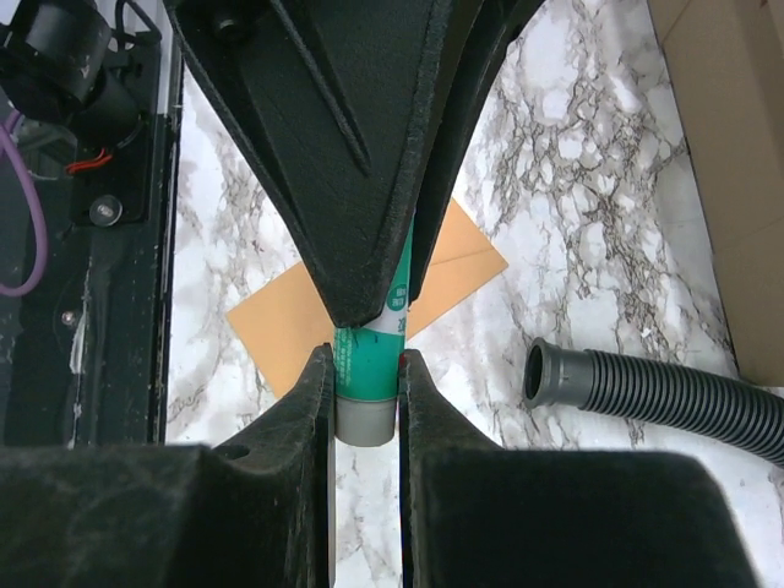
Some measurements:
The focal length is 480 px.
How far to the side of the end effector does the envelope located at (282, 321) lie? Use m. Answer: Left by 0.09 m
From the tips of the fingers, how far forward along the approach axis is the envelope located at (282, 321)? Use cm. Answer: 17 cm
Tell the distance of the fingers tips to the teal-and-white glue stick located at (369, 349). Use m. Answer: 0.03 m
